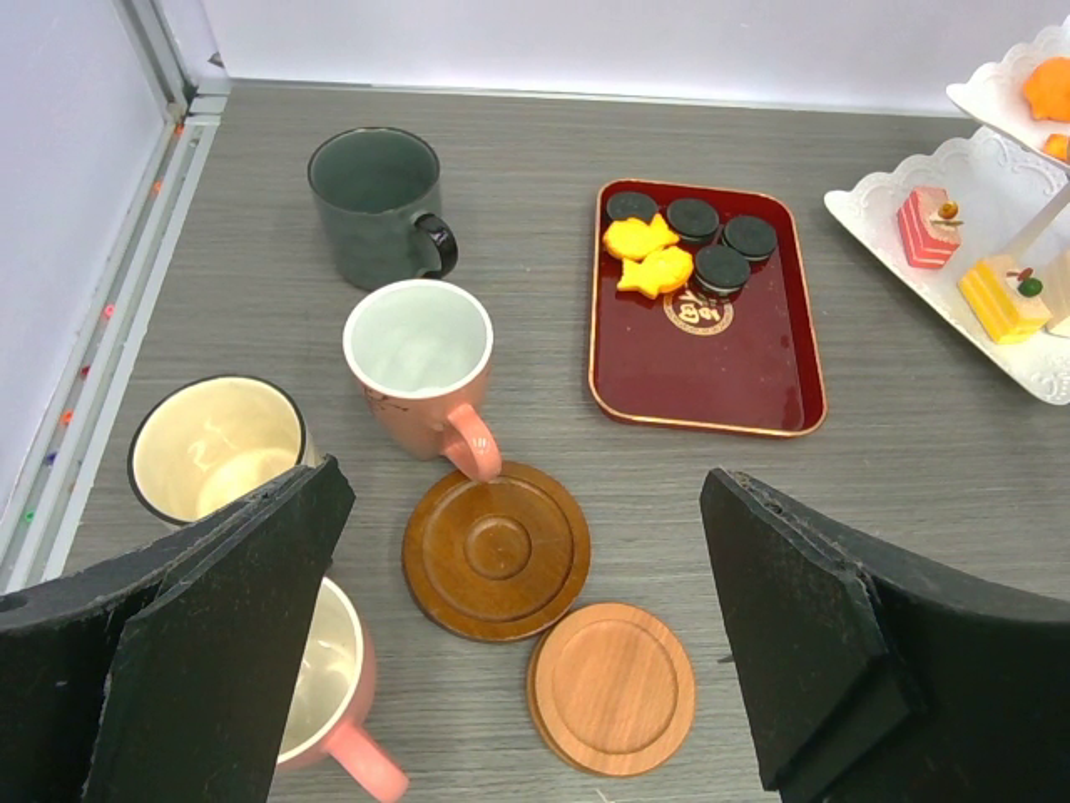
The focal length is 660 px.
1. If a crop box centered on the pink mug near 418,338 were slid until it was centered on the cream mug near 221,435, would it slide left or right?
left
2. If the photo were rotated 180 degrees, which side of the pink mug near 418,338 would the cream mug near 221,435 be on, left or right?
right
